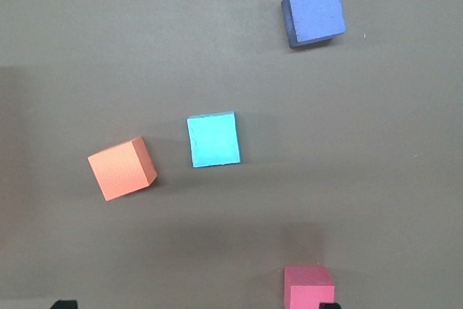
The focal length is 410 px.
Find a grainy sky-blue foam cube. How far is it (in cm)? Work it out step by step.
Location: (214, 142)
Edges: (210, 115), (217, 164)
Apparent span = √((217 − 210)² + (164 − 115)²) = 49 px
True span ≈ 6.0 cm
Distance from the camera = focal length × true span ÷ apparent span = 410 × 6.0 ÷ 49 = 50.2 cm
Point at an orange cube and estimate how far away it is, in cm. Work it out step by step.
Location: (123, 168)
Edges: (96, 179), (151, 158)
Apparent span = √((151 − 96)² + (179 − 158)²) = 59 px
True span ≈ 7.5 cm
Distance from the camera = focal length × true span ÷ apparent span = 410 × 7.5 ÷ 59 = 52.1 cm
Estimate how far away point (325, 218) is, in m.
0.578
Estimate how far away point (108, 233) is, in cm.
58.2
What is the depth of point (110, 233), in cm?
58.2
